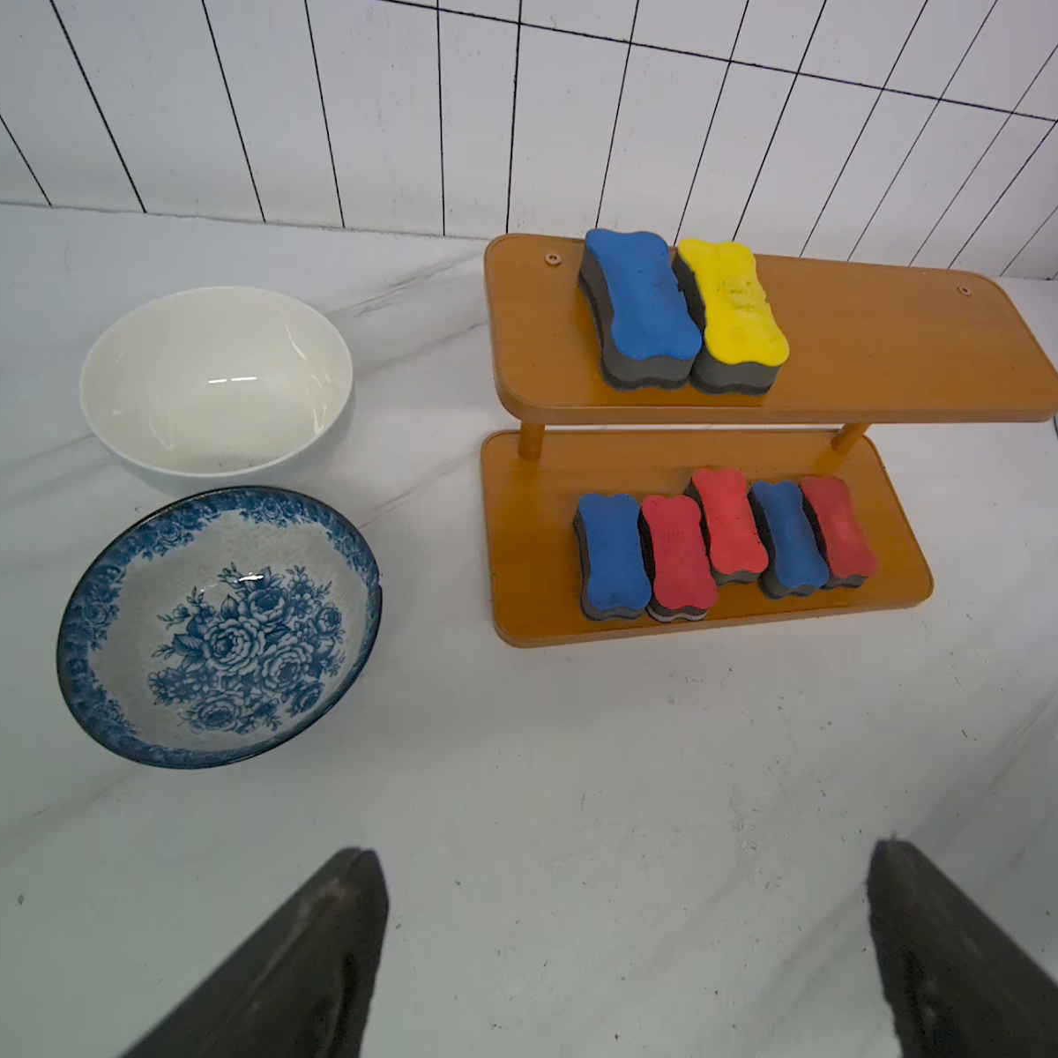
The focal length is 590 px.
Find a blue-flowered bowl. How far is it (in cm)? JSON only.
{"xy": [217, 627], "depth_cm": 28.6}
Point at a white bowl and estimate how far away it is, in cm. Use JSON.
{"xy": [217, 386], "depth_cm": 33.7}
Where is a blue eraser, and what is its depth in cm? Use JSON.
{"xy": [638, 300], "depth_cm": 23.6}
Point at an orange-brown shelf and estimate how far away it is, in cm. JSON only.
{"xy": [905, 357], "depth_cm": 28.9}
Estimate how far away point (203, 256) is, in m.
0.408
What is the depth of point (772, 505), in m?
0.372
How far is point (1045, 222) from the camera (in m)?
0.627
